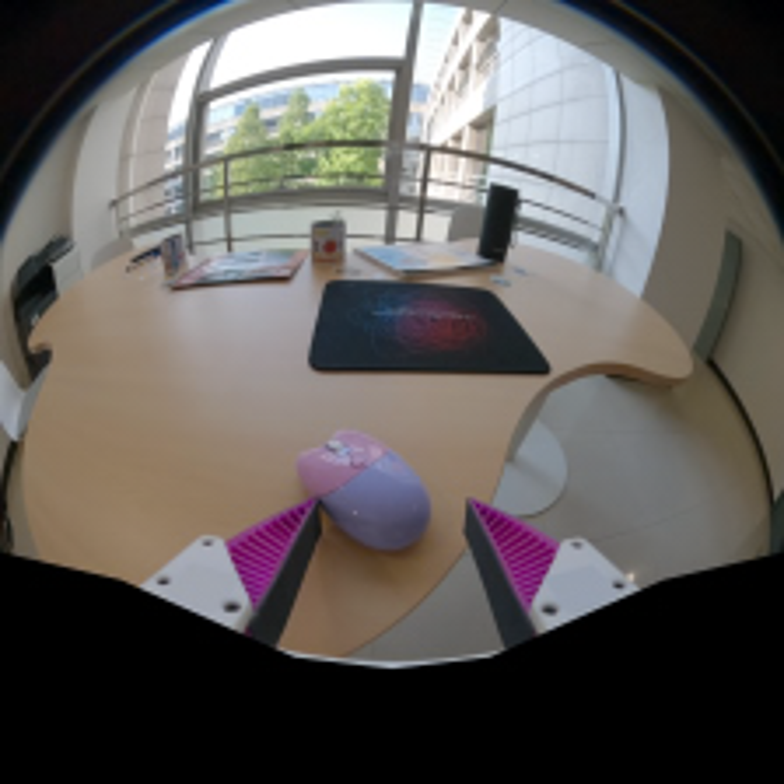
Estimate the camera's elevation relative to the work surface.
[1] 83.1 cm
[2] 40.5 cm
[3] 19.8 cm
3
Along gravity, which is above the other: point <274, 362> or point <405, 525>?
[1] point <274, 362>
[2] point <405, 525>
2
